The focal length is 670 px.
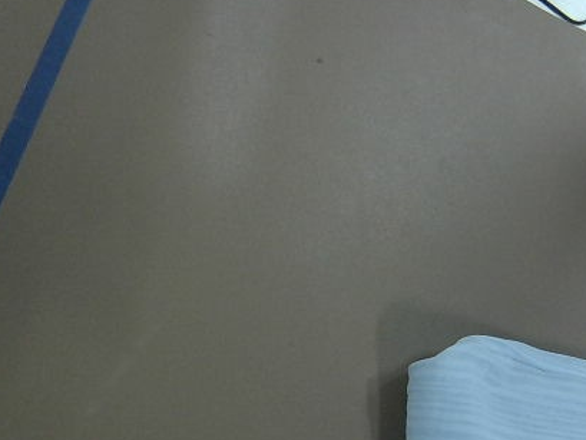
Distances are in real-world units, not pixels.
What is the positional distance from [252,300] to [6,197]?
0.113m

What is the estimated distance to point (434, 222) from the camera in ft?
1.173

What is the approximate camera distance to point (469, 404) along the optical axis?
1.038 feet

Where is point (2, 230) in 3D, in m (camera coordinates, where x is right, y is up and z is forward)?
(-0.118, -0.004, 0.273)

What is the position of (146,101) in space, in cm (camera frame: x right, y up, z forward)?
(-6.8, 5.5, 31.7)

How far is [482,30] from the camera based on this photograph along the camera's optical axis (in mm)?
419

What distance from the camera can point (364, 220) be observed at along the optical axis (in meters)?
0.341

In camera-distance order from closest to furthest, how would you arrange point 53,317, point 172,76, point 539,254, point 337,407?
1. point 53,317
2. point 337,407
3. point 172,76
4. point 539,254

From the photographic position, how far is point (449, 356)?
313 mm

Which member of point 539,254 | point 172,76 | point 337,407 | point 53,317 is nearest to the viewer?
point 53,317

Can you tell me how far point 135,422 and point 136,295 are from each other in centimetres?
5.2

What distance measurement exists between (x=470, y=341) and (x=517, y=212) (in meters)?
0.096

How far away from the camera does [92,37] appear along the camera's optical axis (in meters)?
0.317

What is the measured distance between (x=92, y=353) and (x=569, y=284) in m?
0.265

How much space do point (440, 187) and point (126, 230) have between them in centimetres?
17.2

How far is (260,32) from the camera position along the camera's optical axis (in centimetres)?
35.4

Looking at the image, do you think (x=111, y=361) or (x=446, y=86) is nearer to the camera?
(x=111, y=361)

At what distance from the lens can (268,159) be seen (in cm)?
33.1

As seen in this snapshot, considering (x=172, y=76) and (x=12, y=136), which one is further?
(x=172, y=76)

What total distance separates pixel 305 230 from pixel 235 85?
0.265 ft

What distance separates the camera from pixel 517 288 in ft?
1.197

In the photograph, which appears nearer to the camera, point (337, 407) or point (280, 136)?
point (337, 407)

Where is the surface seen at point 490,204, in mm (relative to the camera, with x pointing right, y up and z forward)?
(112, 9, 376)
